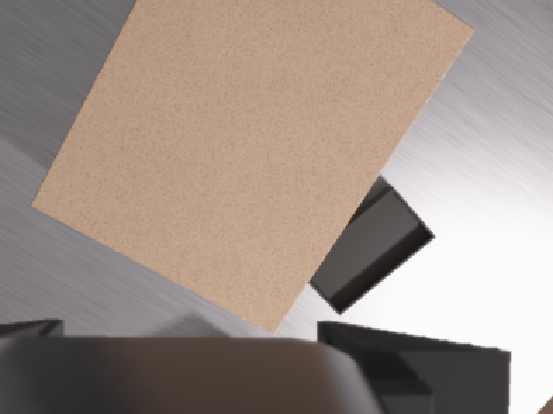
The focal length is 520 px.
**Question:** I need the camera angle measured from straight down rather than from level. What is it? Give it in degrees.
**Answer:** approx. 17°

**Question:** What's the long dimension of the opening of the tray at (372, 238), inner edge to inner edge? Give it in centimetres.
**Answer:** approx. 10 cm

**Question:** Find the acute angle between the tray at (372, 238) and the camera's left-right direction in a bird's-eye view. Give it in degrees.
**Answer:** approx. 41°

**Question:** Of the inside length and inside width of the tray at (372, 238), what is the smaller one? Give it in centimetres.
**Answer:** approx. 5 cm

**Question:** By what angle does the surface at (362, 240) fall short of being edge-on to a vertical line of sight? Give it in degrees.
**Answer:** approx. 90°

